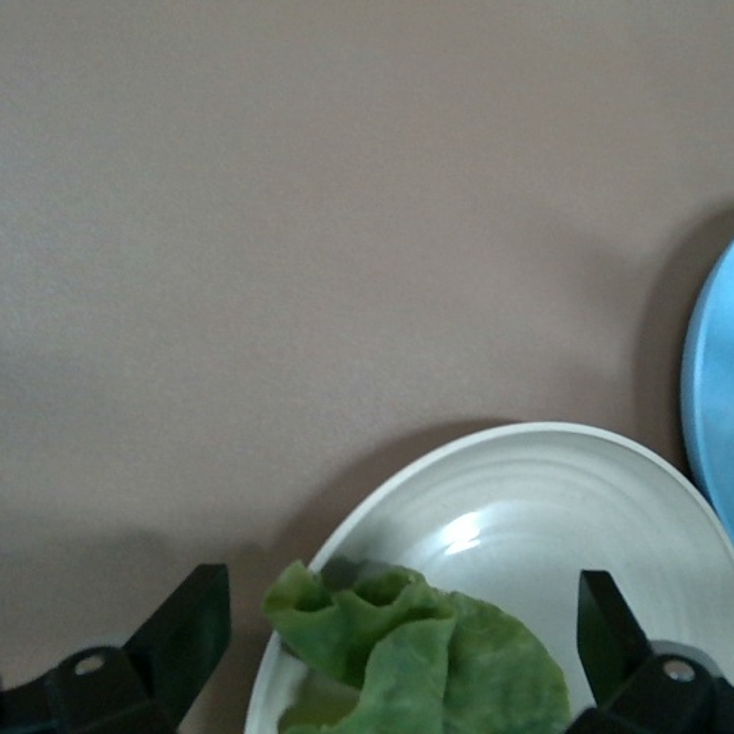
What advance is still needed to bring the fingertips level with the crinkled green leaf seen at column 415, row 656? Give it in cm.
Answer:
0.6 centimetres
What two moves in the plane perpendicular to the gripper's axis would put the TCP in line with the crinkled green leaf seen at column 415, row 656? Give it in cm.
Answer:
right by 0.2 centimetres, down by 2.1 centimetres
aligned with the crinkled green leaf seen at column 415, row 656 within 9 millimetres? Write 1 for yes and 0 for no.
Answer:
0
